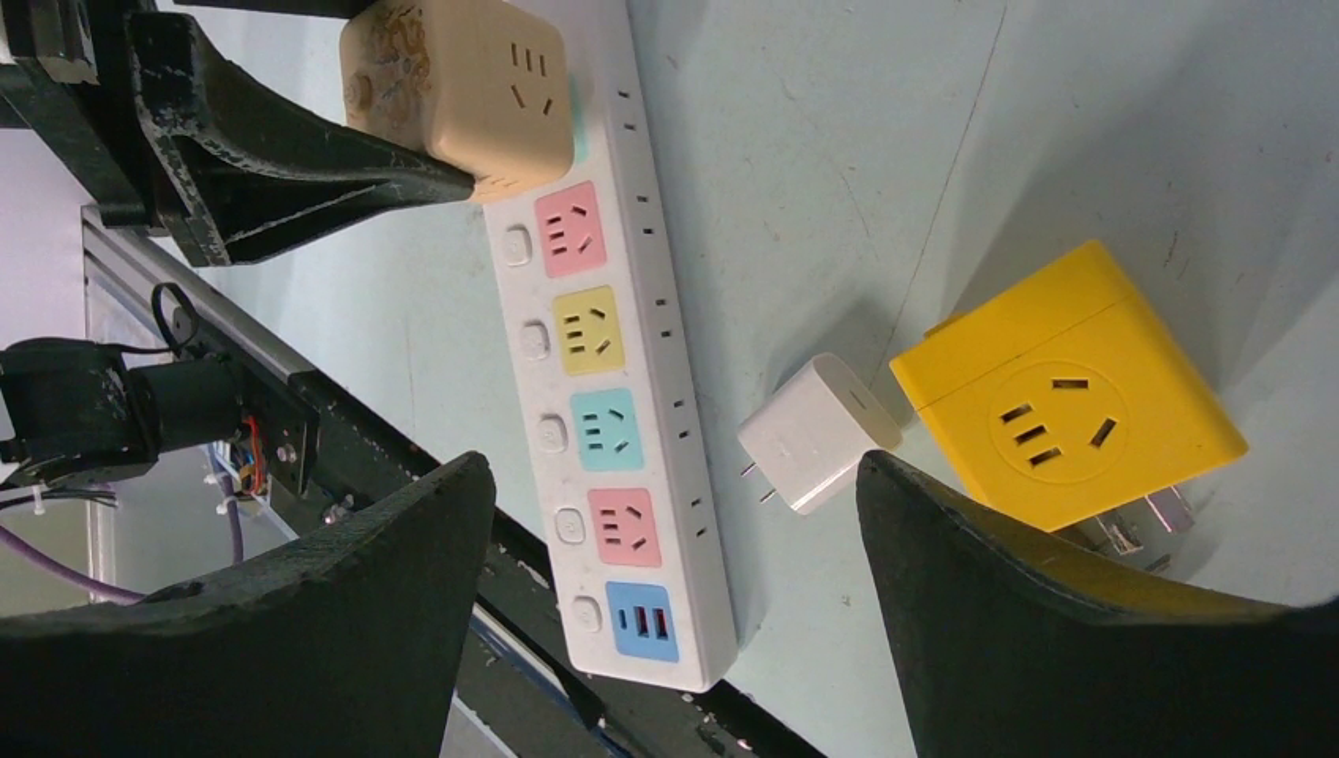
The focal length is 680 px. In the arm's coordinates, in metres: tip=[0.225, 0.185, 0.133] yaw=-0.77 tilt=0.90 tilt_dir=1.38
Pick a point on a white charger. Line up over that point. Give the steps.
White charger: at (820, 422)
Spot straight below the gripper: (847, 390)
Offset right in the picture ≈ -0.007 m
Offset up in the picture ≈ -0.011 m
Picture right, in the arm's axes = (cos(yaw), sin(yaw)) = (cos(-0.77), sin(-0.77)) = (0.718, -0.696)
Picture up, in the arm's axes = (-sin(yaw), cos(yaw)) = (0.696, 0.718)
Move = offset right * picture right + offset up * picture up = -0.007 * (0.718, -0.696) + (-0.011) * (0.696, 0.718) = (-0.013, -0.003) m
Goal = tip + move = (0.225, 0.185) + (-0.013, -0.003) = (0.212, 0.182) m
Length of the move = sqrt((-0.013)^2 + (-0.003)^2) = 0.013 m
Lined up already (within 0.02 m)? 0.013 < 0.02, so yes
